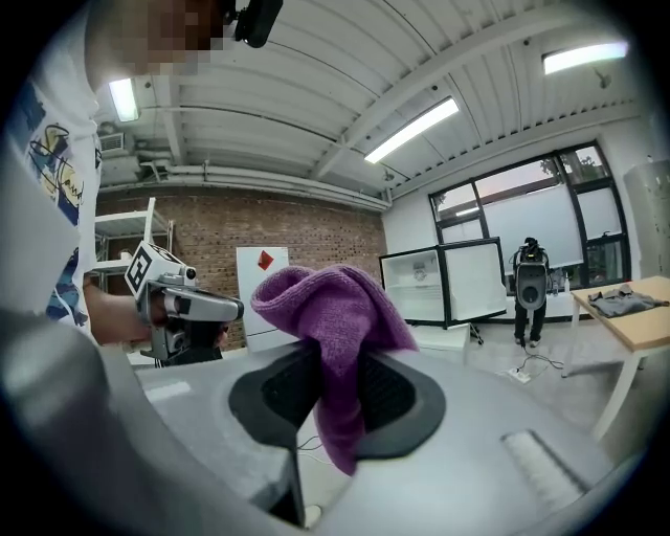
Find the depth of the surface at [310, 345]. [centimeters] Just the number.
9.2
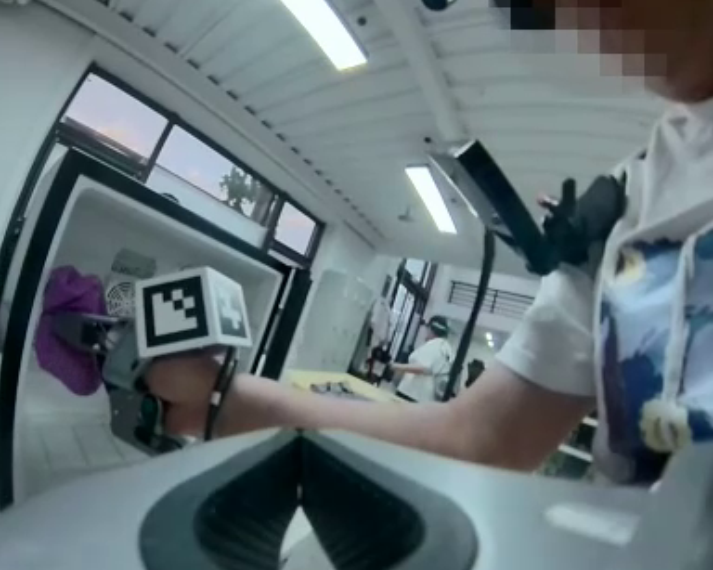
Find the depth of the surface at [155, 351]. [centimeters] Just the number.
16.7
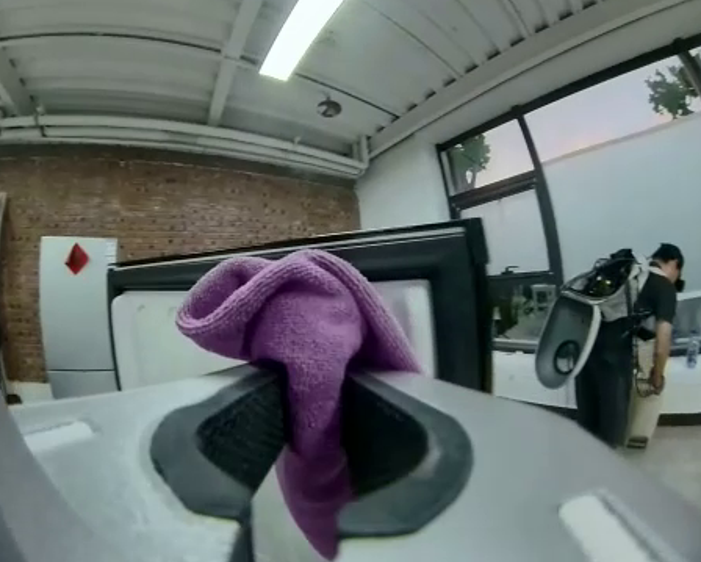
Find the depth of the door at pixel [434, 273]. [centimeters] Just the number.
13.6
